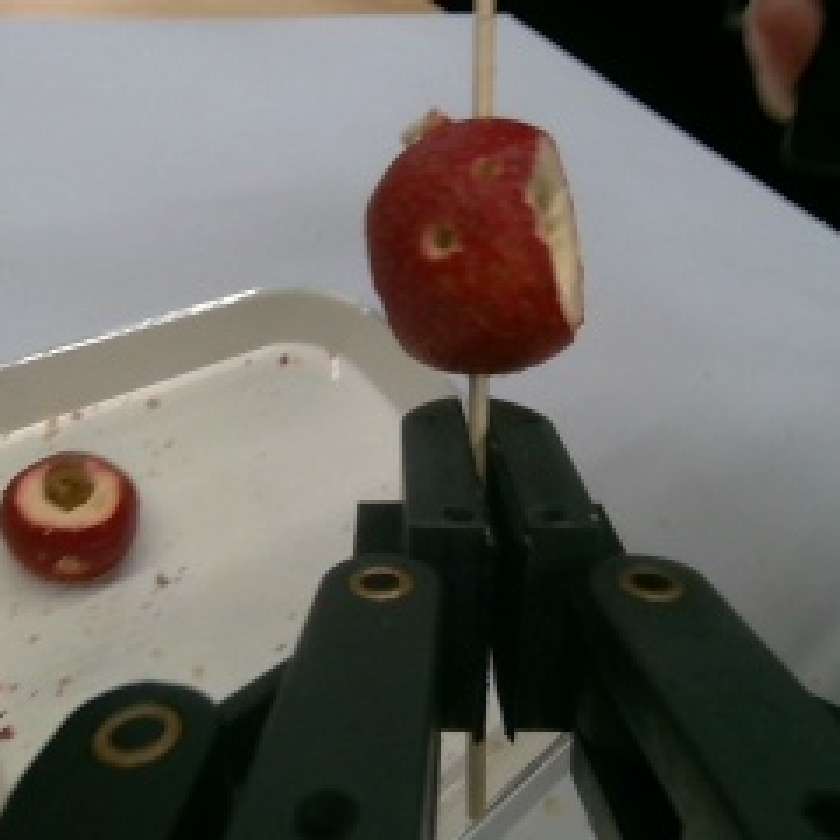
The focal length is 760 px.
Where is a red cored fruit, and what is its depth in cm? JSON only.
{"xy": [474, 246], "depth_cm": 7.2}
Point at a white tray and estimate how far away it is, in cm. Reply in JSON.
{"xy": [229, 456], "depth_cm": 20.7}
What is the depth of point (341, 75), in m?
0.408
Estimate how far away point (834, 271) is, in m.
0.393
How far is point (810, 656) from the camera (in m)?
0.214
